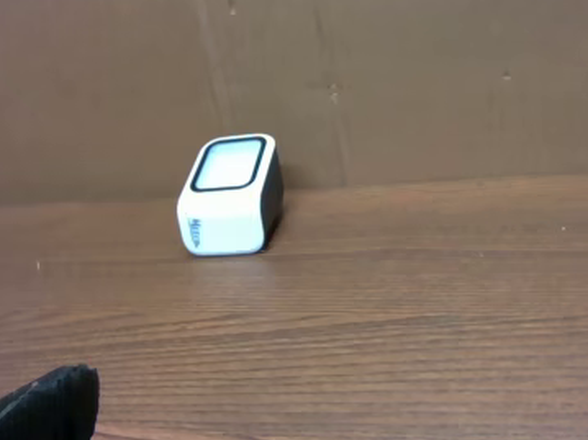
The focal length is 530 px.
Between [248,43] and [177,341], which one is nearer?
[177,341]

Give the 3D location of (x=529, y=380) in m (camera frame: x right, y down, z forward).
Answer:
(0.149, 0.101, 0.323)

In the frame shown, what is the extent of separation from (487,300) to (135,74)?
0.517 metres

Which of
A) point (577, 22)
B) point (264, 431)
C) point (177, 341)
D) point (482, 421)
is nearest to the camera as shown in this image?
point (482, 421)

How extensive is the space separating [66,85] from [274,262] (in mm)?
417

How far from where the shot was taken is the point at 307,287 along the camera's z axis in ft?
1.554

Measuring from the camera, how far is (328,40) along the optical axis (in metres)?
0.587

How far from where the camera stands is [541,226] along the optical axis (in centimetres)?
48.1

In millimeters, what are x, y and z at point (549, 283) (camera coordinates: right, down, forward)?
(202, 51, 402)

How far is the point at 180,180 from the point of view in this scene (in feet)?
2.448

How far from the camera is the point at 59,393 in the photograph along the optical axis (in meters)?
0.090

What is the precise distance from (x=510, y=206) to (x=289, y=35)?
30.9cm

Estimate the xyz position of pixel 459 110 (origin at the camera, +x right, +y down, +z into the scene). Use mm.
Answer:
(186, -123, 575)

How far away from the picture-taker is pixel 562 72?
1.710ft

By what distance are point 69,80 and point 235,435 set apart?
566mm

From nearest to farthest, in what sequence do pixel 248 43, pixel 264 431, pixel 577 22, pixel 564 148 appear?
pixel 264 431, pixel 577 22, pixel 564 148, pixel 248 43

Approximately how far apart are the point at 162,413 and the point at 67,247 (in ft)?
1.132

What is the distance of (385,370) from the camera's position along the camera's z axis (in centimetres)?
36.1

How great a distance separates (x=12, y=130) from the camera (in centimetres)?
80.4

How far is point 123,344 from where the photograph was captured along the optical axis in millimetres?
453

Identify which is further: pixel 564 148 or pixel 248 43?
pixel 248 43

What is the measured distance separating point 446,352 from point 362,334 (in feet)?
0.215

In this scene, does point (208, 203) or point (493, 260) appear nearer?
point (493, 260)
